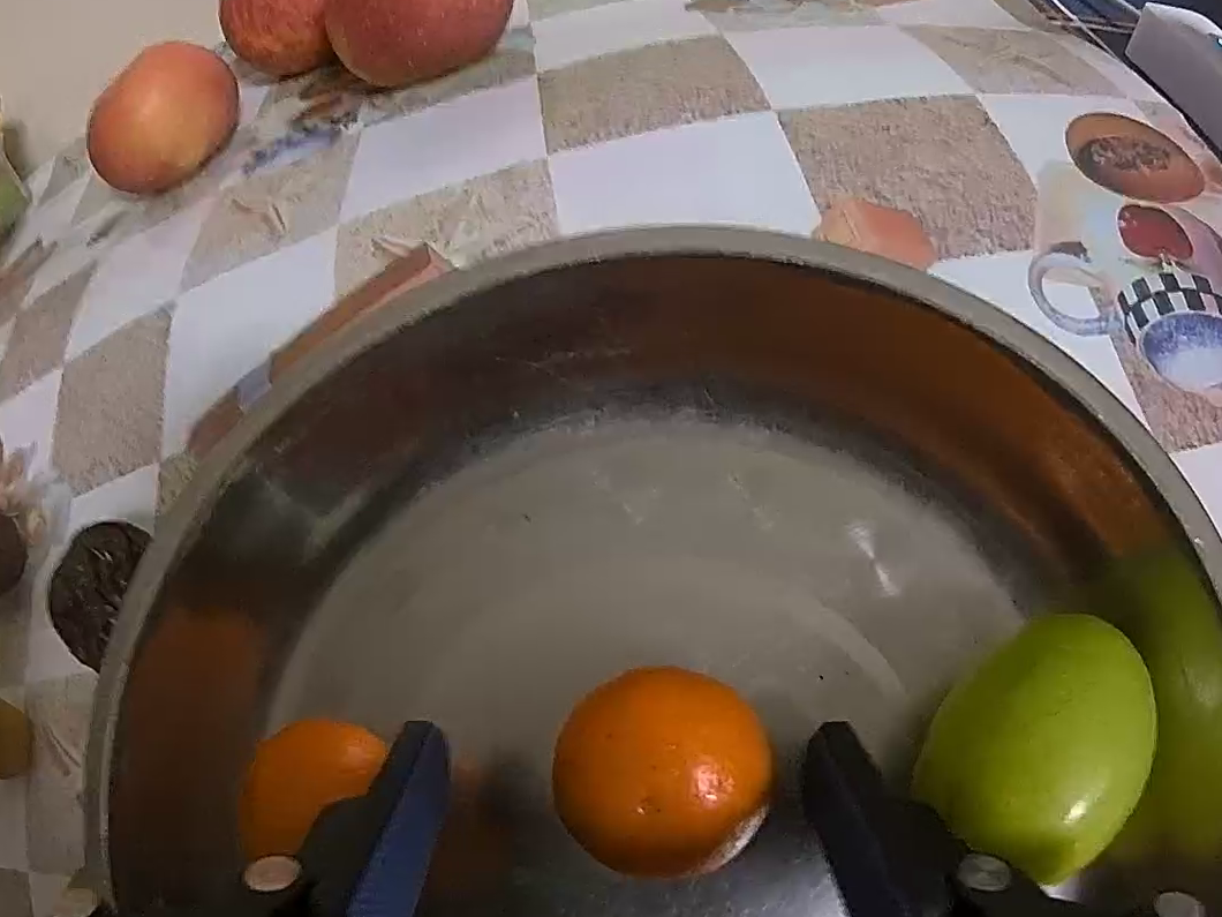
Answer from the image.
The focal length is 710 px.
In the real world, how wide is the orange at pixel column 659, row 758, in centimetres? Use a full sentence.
The real width of the orange at pixel column 659, row 758 is roughly 3.5 centimetres.
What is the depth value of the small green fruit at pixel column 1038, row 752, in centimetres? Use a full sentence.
Relative to the camera, the small green fruit at pixel column 1038, row 752 sits at a depth of 8.9 centimetres.
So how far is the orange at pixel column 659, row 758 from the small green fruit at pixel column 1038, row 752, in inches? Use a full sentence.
A string stretched from the orange at pixel column 659, row 758 to the small green fruit at pixel column 1038, row 752 would measure 2.3 inches.
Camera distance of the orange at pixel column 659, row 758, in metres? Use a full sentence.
The distance from the camera to the orange at pixel column 659, row 758 is 0.103 metres.
